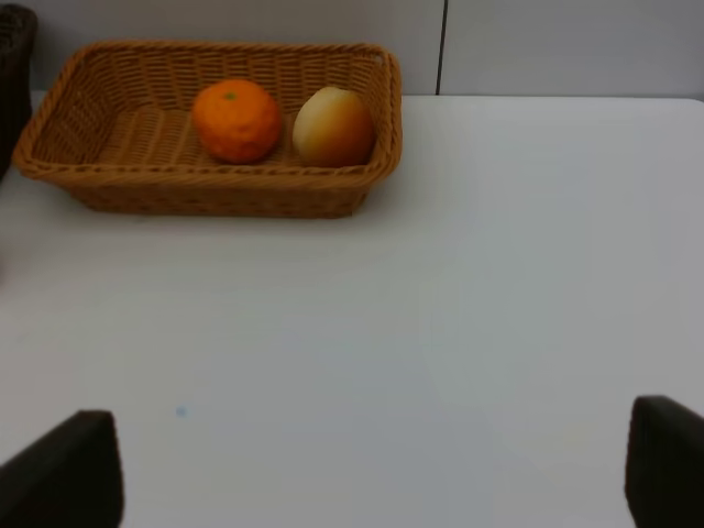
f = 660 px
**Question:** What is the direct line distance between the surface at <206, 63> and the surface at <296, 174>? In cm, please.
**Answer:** 20.5 cm.

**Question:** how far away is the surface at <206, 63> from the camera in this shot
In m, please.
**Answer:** 0.633 m.

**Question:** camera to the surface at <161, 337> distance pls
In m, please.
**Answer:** 0.474 m.

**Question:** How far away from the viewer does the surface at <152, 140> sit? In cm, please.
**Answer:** 62.3 cm.

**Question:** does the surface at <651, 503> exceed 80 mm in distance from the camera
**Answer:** Yep.

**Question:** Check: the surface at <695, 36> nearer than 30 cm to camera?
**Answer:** Nope.

